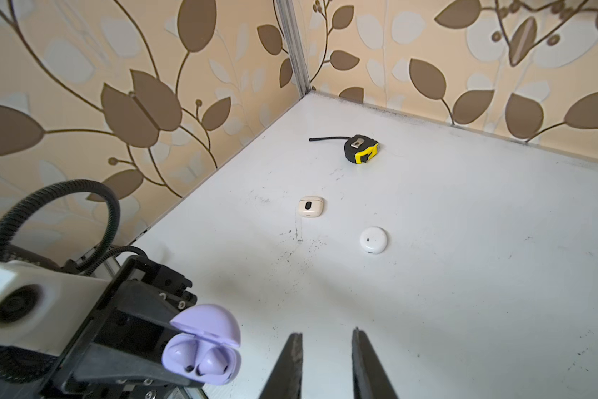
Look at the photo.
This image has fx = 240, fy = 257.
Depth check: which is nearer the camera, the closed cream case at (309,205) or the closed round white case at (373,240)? closed round white case
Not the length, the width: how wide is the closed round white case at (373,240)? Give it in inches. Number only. 2.0
